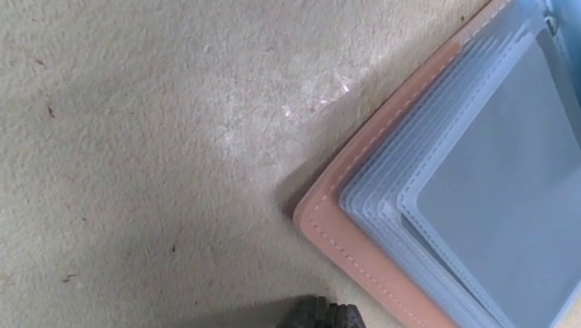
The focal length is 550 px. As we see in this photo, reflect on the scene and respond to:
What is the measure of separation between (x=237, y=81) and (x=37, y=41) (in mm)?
36

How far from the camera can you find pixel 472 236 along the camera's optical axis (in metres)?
0.128

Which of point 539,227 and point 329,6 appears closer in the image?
point 329,6

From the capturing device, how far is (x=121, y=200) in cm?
11.6

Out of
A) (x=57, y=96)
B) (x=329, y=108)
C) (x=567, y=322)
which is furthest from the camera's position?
(x=567, y=322)

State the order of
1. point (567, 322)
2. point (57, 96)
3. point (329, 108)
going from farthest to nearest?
point (567, 322) → point (329, 108) → point (57, 96)

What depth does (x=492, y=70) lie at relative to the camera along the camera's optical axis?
0.120 m

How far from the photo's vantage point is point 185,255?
0.127 metres

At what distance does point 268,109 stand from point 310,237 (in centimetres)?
3.4

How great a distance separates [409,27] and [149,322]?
0.091 meters

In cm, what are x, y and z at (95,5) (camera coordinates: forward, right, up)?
(10.1, -3.3, 2.7)

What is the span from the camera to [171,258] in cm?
12.6

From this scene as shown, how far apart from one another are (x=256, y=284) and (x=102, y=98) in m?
0.059

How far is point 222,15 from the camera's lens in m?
0.109

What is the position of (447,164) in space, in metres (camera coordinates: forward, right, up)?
(0.118, 0.035, 0.000)

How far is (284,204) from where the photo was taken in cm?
13.2

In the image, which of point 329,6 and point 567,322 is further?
point 567,322

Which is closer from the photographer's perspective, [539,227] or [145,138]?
[145,138]

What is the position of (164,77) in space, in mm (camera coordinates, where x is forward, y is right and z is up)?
(110, -24, 16)

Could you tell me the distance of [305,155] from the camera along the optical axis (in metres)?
0.128

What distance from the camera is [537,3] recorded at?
0.421ft

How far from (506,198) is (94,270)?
3.82 inches

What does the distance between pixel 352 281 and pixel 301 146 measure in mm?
46
